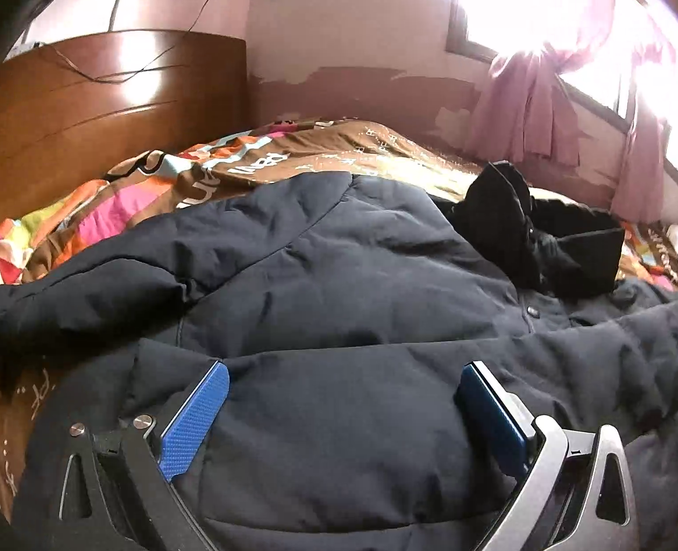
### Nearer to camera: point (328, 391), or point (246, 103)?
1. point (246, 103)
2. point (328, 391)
2.

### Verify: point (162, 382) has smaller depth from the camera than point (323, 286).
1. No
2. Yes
2.

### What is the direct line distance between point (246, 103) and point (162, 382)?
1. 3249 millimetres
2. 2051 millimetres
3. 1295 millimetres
3.

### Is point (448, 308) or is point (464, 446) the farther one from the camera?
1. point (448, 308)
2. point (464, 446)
1.

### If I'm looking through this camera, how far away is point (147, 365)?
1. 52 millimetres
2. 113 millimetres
2.

